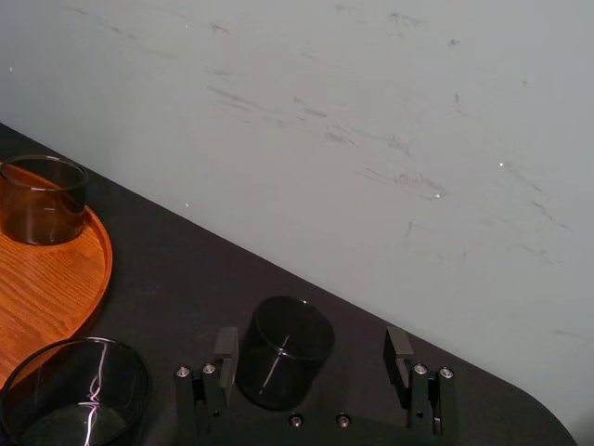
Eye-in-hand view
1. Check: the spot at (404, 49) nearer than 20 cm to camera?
No.
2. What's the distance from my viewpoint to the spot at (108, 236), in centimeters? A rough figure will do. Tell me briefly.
The spot at (108, 236) appears at a camera distance of 35 cm.
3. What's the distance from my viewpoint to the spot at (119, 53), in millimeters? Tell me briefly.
From where the picture was taken, the spot at (119, 53) is about 434 mm away.
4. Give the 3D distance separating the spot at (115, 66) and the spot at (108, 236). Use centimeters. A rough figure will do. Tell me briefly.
Going straight from the spot at (115, 66) to the spot at (108, 236) covers 23 cm.
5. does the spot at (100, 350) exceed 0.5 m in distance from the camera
No.
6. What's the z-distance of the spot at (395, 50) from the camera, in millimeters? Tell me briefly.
The spot at (395, 50) sits 350 mm from the camera.
